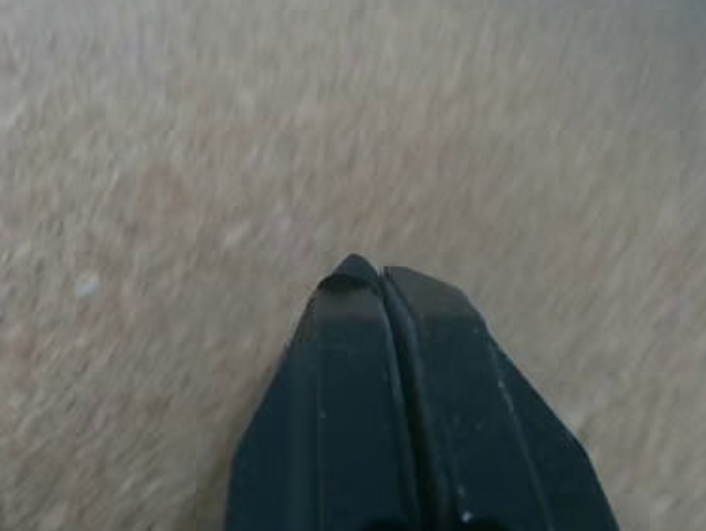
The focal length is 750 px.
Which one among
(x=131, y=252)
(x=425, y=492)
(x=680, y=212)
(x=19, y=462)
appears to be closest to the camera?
(x=425, y=492)

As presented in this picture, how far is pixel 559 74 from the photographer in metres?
0.17

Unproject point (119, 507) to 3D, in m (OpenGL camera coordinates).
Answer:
(-0.030, -0.031, -0.095)

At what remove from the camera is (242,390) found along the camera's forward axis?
108mm

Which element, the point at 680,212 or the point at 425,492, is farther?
the point at 680,212

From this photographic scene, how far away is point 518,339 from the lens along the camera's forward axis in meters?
0.12

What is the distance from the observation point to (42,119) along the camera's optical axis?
0.436 feet

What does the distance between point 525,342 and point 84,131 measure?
0.09m

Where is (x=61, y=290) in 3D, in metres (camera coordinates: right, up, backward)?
(-0.045, -0.004, -0.112)

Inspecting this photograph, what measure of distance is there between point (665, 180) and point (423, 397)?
0.11 m

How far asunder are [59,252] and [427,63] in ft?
0.29

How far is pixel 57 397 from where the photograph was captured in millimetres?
102

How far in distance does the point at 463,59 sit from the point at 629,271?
0.203 feet

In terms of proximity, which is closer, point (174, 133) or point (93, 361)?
point (93, 361)

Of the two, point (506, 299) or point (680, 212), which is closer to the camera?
point (506, 299)

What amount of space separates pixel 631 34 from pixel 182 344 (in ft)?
0.46

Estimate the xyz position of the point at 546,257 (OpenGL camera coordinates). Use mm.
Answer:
(34, 1, -134)

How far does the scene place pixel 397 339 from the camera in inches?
3.07

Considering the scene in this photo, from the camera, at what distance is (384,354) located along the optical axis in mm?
75

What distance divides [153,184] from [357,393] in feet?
0.24

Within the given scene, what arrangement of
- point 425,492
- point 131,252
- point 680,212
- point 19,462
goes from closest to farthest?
point 425,492
point 19,462
point 131,252
point 680,212

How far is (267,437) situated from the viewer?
73 millimetres

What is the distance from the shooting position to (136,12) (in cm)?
15.8
